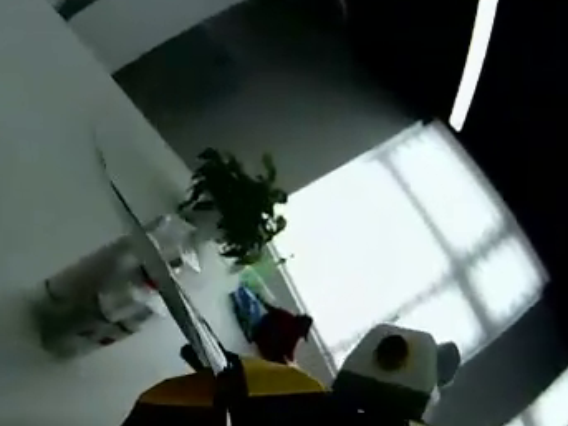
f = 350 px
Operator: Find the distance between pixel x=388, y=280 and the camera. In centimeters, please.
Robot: 242.2
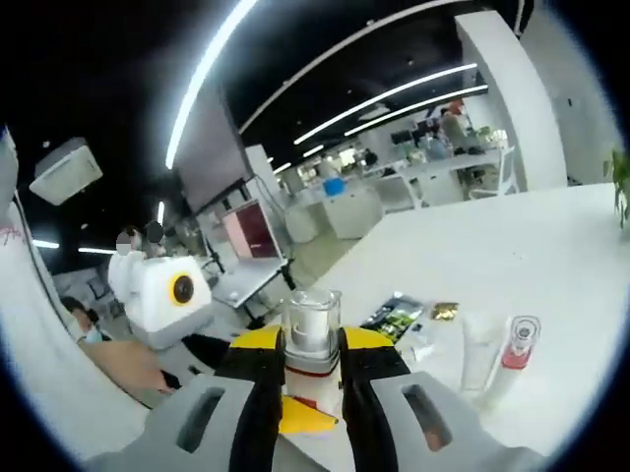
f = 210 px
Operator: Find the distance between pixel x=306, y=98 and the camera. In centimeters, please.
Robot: 338.7
